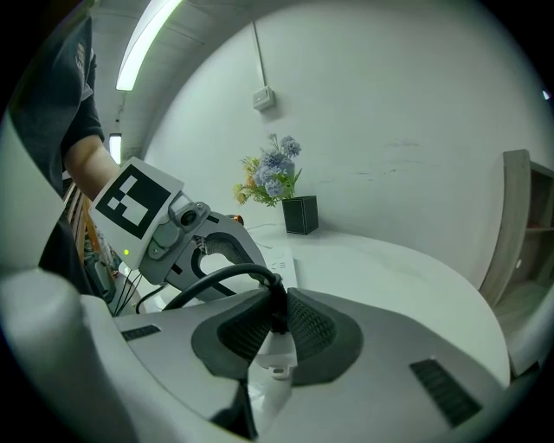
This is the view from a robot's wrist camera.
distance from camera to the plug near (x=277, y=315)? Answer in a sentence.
The plug near (x=277, y=315) lies at roughly 109 mm from the camera.
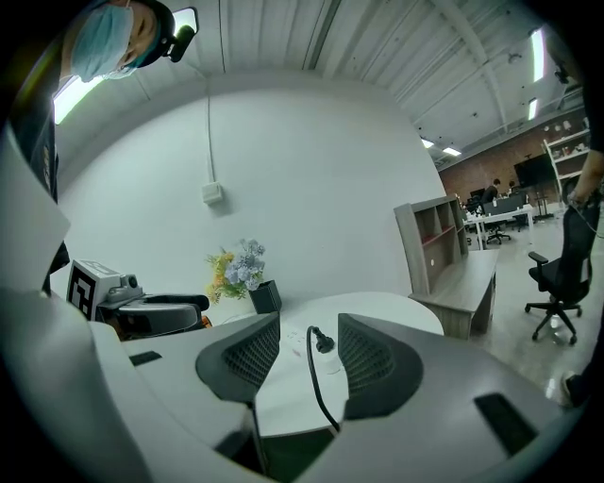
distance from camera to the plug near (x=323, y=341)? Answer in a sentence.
The plug near (x=323, y=341) lies at roughly 231 mm from the camera.
